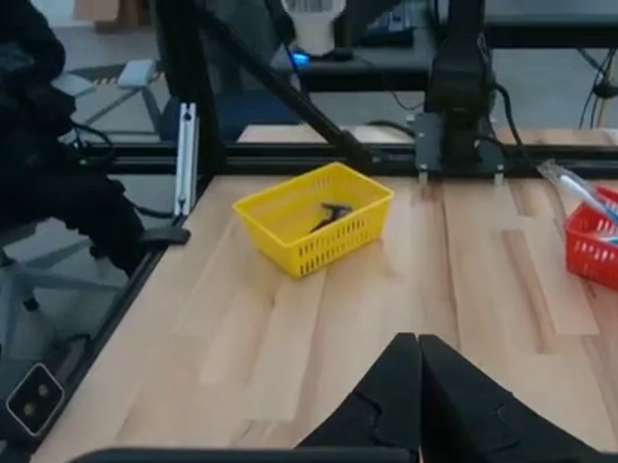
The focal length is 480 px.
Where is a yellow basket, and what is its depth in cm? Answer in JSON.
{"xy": [281, 212], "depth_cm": 57.8}
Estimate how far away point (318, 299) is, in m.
0.498
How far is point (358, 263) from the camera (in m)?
0.542
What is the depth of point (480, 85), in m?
0.612
